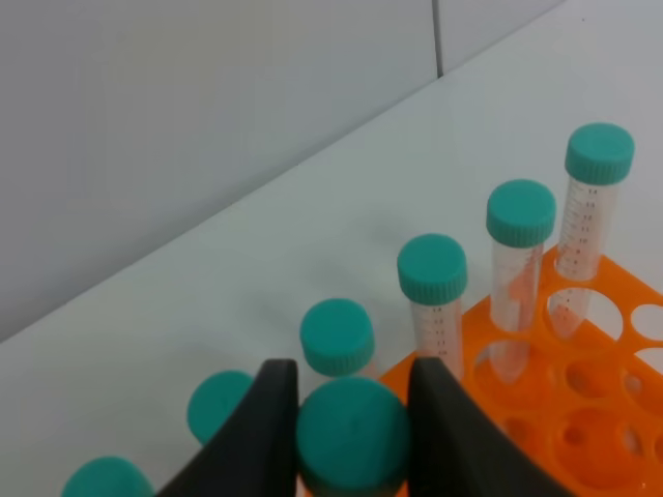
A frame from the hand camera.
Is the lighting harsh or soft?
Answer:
The lighting is soft and rather dim, with no harsh glare.
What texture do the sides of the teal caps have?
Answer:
The sides of the caps have fine vertical ridges.
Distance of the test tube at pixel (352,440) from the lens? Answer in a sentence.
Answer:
The test tube at pixel (352,440) has a depth from the camera of 10.2 centimetres.
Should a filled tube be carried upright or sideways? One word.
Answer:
Upright
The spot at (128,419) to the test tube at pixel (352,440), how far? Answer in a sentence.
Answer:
distance from the spot at (128,419) to the test tube at pixel (352,440) is roughly 25.8 centimetres
